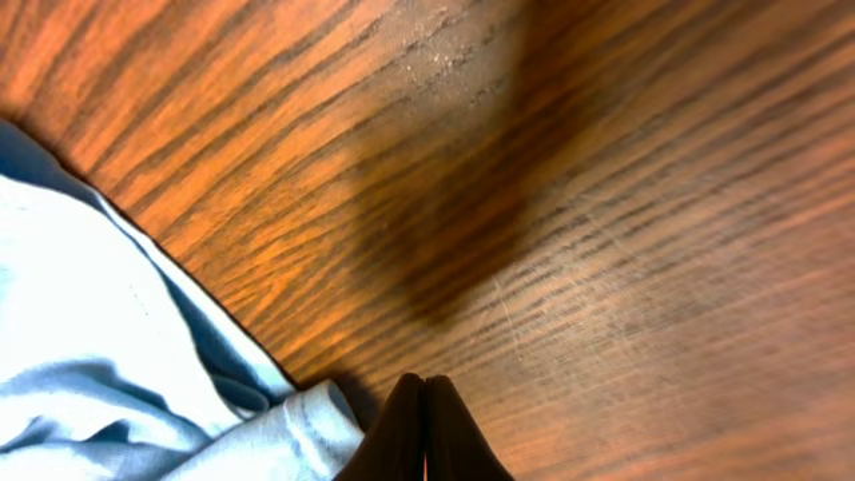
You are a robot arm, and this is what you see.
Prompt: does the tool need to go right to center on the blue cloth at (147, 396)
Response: no

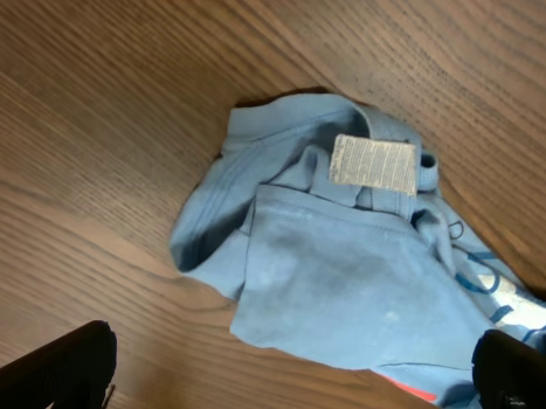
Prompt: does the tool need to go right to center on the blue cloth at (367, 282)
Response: yes

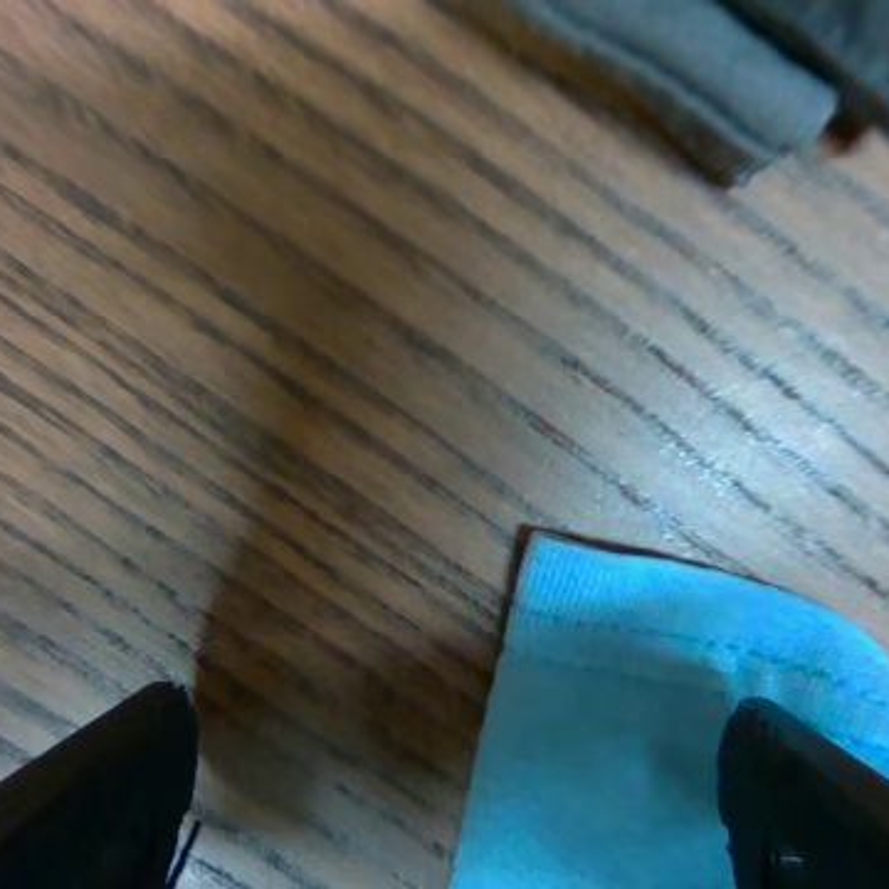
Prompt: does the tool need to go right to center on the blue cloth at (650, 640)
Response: yes

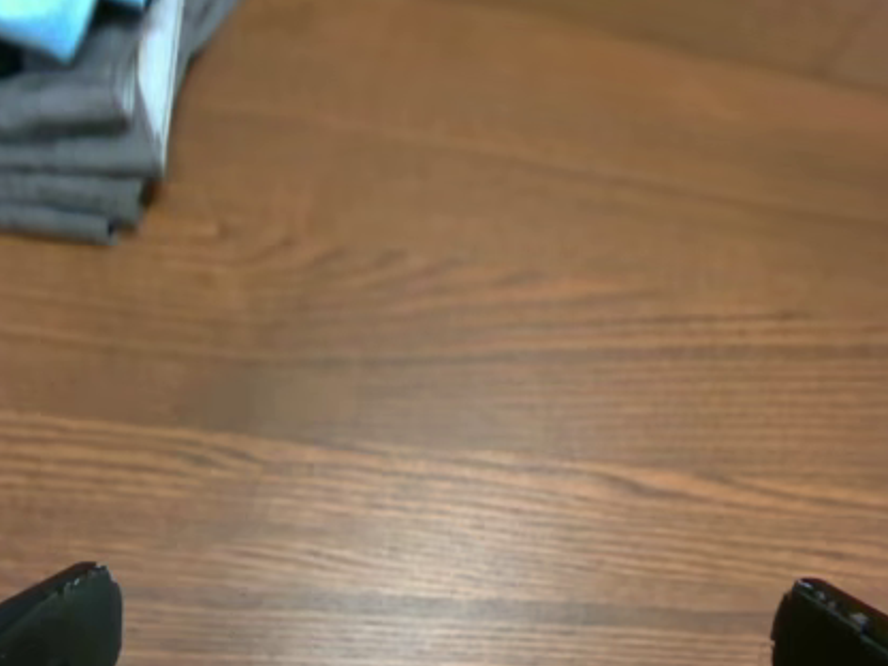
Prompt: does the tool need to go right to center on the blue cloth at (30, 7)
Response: no

